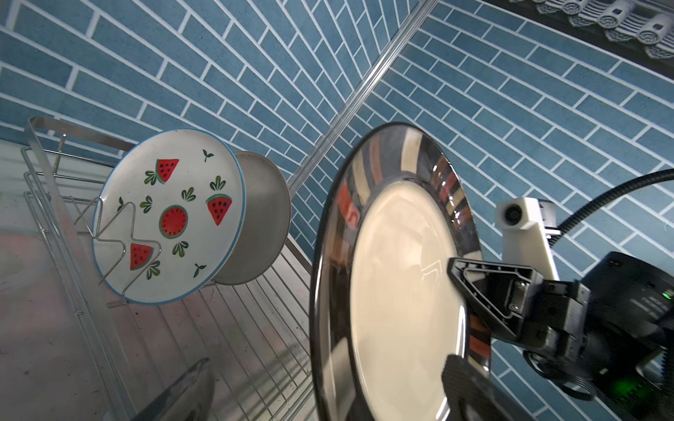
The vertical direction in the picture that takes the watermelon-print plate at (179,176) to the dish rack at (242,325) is down.
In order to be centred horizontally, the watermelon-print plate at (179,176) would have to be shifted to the right.
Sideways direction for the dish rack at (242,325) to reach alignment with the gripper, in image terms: right.
